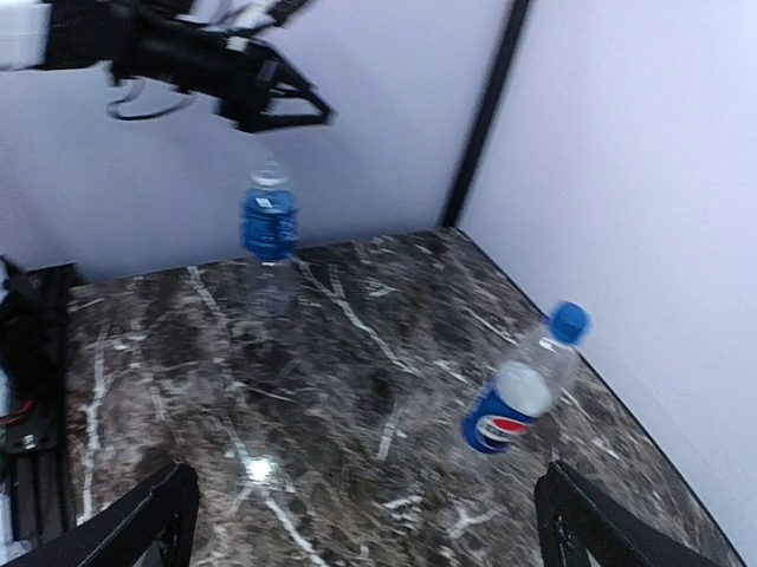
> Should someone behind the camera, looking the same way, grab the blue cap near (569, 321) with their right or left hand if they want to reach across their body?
left
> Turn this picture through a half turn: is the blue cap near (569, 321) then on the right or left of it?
left
